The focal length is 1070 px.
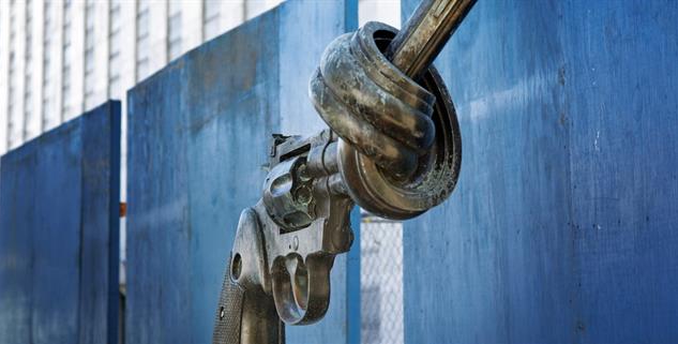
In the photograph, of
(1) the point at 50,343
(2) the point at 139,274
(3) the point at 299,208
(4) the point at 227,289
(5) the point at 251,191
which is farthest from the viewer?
(1) the point at 50,343

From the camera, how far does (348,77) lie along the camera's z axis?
130 centimetres

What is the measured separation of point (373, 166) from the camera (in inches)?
53.0

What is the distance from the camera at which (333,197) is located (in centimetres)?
157

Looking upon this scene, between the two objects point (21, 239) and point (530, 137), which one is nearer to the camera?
point (530, 137)

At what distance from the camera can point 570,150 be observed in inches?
71.4

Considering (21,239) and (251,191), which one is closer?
(251,191)

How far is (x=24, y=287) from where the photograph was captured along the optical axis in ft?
17.7

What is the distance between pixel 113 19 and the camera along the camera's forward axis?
42.7 ft

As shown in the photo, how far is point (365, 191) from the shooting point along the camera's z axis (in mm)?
1358

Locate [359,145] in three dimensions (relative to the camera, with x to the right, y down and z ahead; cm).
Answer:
(2, -3, 131)

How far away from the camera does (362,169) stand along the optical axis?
136 cm

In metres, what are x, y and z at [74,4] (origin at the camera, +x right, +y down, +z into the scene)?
(-3.48, -2.20, 14.04)

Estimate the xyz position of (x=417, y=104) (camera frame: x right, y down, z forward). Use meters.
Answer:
(0.09, -0.08, 1.29)

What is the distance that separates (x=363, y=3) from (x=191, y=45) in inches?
294

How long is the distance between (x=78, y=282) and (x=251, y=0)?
4.06 meters

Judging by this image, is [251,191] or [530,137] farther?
[251,191]

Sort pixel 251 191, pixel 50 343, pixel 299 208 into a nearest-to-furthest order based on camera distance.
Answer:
pixel 299 208 → pixel 251 191 → pixel 50 343

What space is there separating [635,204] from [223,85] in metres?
1.93

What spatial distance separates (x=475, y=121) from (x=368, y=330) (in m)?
3.36

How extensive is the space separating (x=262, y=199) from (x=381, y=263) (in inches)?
133

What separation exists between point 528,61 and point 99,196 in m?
2.91

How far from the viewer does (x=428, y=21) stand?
133 centimetres
